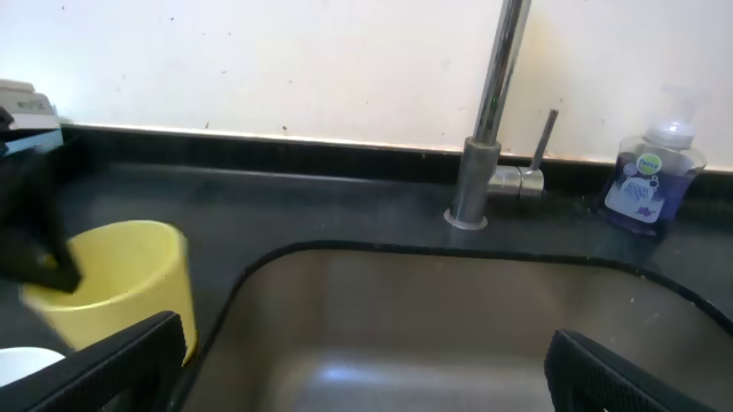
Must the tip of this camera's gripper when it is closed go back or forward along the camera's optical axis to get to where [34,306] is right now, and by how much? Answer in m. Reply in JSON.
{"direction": "forward", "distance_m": 0.097}

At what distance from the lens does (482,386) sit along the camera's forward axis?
43.8 cm

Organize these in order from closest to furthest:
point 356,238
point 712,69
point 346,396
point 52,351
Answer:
point 52,351, point 356,238, point 346,396, point 712,69

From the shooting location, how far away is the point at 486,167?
384 mm

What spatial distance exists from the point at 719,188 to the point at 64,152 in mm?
825

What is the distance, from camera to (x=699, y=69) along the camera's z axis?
1.458ft

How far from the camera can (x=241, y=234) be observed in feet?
1.221

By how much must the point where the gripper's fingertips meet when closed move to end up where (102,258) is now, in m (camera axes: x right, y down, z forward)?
(-0.164, -0.004, 0.135)

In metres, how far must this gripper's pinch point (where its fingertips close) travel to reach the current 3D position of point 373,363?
0.366

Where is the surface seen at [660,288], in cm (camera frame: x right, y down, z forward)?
(29.0, 7.8, 36.5)

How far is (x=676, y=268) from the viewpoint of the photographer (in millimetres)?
375

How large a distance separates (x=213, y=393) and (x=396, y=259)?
198 millimetres

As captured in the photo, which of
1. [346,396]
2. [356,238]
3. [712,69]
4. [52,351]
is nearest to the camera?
[52,351]

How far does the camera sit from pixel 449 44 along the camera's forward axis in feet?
1.407

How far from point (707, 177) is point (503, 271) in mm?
344

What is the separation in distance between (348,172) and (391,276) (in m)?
0.158

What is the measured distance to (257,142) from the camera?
46.8 cm

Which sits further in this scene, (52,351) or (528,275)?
(528,275)

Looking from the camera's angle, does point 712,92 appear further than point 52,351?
Yes

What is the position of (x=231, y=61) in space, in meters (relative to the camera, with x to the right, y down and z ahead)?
(-0.155, -0.174, 0.437)

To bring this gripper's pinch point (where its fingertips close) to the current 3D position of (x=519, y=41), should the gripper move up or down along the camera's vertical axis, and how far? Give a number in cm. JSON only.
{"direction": "up", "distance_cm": 18.7}

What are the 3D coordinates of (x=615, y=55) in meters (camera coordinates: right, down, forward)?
(0.296, -0.182, 0.439)

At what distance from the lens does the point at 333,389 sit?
416 mm

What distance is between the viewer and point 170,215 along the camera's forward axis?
1.286 feet

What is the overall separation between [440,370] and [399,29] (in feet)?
1.302

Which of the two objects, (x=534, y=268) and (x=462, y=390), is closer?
(x=534, y=268)

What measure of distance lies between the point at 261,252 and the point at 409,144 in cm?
23.8
